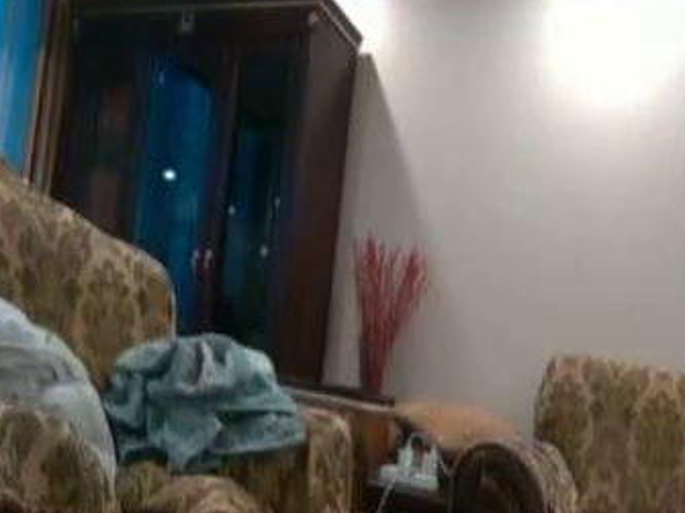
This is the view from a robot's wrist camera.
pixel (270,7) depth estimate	3.367 metres.
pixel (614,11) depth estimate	3.040 metres.
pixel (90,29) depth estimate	3.943 metres.
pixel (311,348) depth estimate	3.401 metres.
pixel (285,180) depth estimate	3.265 metres.
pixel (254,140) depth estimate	3.462 metres.
